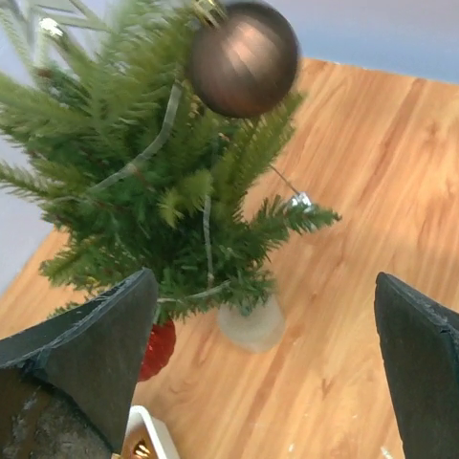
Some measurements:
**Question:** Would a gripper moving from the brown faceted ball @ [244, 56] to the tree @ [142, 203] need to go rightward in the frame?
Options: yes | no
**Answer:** no

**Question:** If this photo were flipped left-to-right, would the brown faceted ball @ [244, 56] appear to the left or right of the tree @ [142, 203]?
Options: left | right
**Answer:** left

